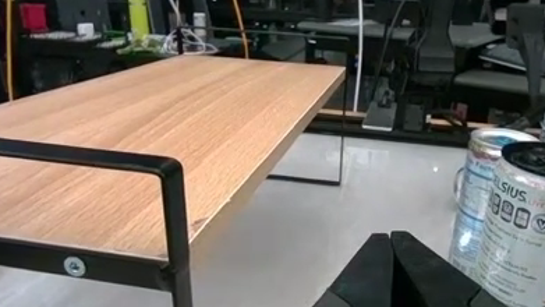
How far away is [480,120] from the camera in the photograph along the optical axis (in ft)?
3.19

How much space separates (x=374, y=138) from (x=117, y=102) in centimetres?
49.1

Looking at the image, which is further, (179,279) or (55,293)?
(55,293)

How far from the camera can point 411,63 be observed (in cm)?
68.4

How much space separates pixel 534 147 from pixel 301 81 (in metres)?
0.23

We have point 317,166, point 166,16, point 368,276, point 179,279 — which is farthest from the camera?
point 166,16

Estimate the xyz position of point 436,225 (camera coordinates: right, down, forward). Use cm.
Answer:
(17.7, 7.7, 46.3)

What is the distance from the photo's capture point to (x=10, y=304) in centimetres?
36.5

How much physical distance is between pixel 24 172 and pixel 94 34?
8.541 ft

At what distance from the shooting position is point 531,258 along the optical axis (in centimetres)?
20.9

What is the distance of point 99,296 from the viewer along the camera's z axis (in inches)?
14.47

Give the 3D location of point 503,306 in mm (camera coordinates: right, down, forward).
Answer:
(35, 23, 63)

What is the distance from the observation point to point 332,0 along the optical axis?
133.5 cm

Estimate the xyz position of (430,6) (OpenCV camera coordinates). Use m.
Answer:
(0.234, -0.218, 0.648)

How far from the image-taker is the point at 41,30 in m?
2.79

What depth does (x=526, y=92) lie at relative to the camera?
0.90m

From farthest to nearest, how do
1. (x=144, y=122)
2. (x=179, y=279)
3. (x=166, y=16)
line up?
(x=166, y=16) → (x=144, y=122) → (x=179, y=279)

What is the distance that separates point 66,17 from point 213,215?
2.91 metres

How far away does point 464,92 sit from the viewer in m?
0.97

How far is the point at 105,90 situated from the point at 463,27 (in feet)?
3.84

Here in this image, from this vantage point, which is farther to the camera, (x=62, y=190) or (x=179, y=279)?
(x=62, y=190)

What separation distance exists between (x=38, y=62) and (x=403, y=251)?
2653 mm

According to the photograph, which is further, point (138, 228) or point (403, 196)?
point (403, 196)
